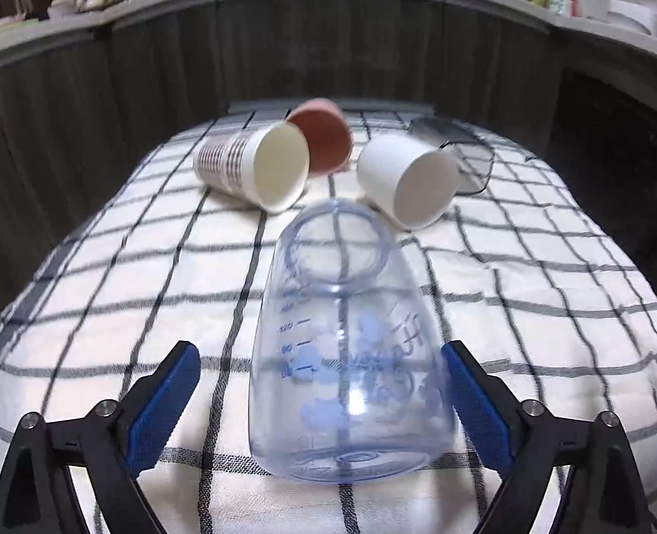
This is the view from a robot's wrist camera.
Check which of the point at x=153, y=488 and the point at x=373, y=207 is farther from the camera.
the point at x=373, y=207

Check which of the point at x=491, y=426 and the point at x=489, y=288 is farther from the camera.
the point at x=489, y=288

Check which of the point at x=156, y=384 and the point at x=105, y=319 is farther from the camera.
the point at x=105, y=319

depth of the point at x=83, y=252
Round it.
21 cm

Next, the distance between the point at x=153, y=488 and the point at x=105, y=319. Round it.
12 cm

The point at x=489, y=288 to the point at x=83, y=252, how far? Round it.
33 cm

